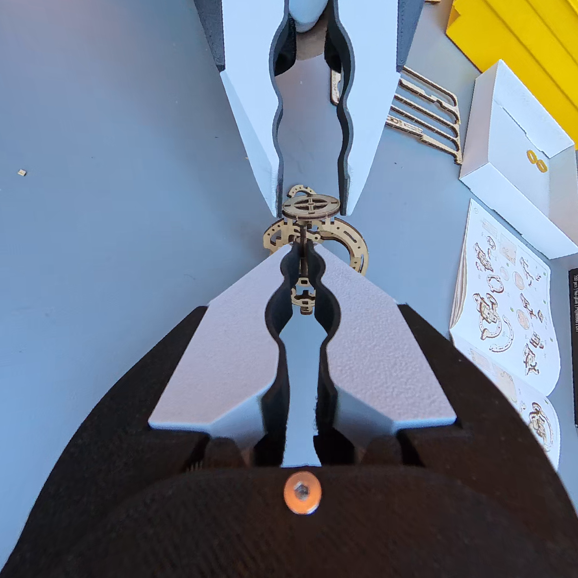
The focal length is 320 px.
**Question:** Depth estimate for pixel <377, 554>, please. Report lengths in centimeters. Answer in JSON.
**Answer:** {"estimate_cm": 4.5}

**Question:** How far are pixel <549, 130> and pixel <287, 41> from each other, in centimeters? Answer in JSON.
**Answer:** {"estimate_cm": 44.7}

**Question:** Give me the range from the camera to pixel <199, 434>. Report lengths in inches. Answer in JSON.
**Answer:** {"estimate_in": 2.6}

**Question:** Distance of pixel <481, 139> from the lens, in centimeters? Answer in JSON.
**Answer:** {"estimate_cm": 30.8}

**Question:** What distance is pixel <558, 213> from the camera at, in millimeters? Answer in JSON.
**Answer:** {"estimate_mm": 377}

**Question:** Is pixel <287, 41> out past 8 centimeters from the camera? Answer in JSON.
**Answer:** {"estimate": true}

